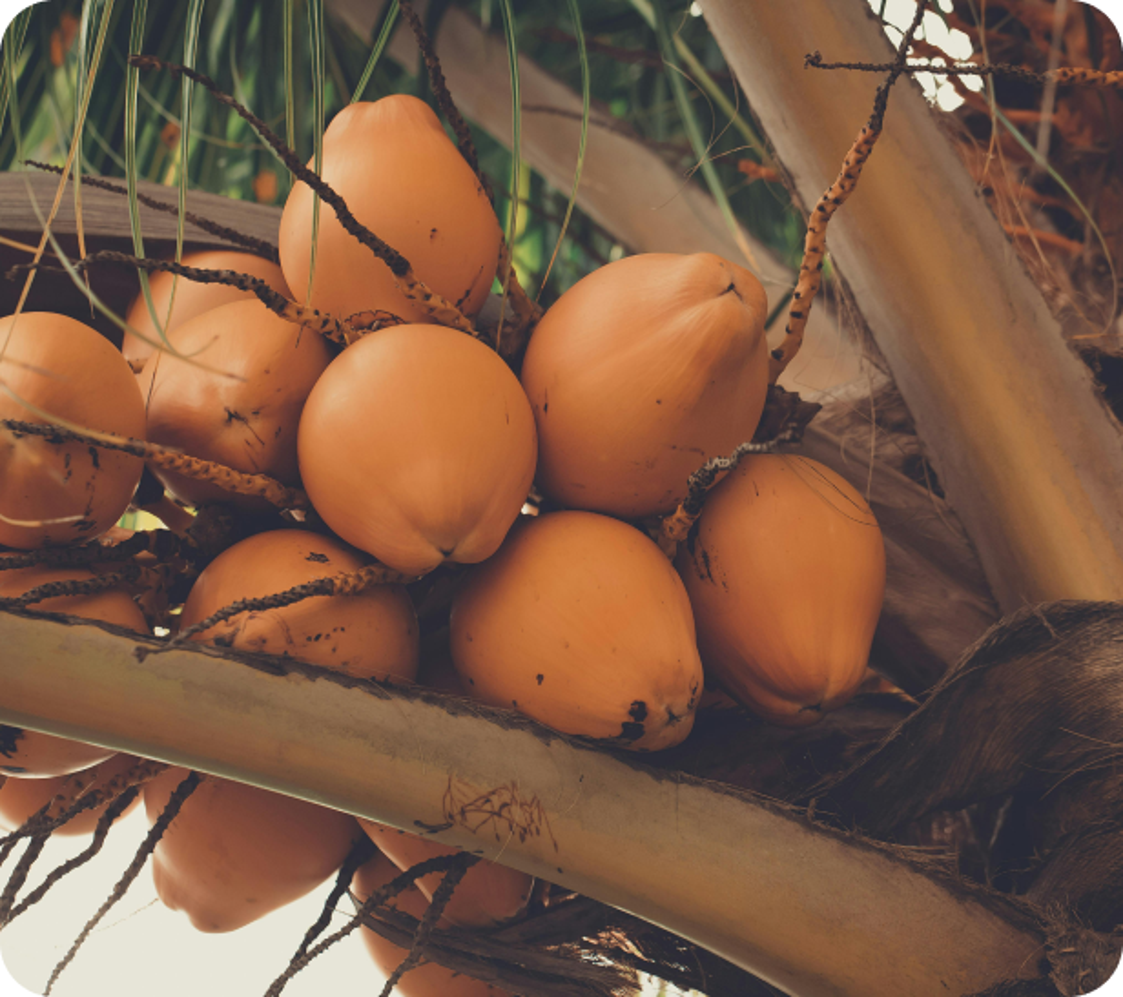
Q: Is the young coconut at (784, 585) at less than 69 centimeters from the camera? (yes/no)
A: no
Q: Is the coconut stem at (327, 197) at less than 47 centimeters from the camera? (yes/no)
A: no
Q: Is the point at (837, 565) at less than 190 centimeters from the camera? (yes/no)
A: yes
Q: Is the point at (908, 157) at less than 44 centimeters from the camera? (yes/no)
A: no
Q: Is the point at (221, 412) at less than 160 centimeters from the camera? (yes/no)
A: yes
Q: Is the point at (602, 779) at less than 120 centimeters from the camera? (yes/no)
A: yes
